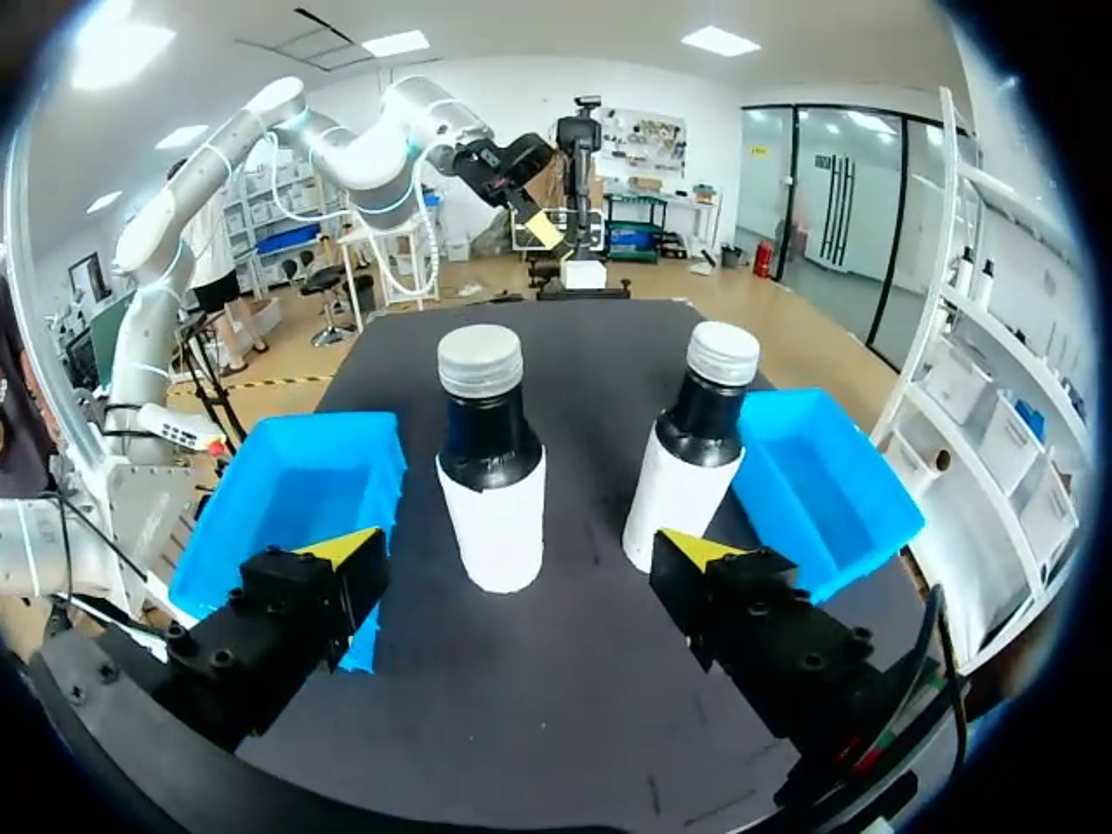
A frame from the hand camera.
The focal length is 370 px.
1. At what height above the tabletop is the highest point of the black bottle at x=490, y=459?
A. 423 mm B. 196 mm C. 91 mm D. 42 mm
B. 196 mm
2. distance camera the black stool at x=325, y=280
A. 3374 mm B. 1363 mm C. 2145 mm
C. 2145 mm
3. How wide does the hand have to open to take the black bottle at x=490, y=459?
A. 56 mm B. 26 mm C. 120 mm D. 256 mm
A. 56 mm
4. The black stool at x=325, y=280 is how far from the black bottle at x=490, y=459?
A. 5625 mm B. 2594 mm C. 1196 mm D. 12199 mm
B. 2594 mm
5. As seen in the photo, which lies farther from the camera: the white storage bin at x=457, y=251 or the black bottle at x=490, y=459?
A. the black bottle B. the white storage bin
B. the white storage bin
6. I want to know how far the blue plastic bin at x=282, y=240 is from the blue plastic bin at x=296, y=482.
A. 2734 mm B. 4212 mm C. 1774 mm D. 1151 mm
B. 4212 mm
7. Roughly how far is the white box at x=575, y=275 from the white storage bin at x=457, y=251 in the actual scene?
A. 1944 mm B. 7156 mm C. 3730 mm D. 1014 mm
A. 1944 mm
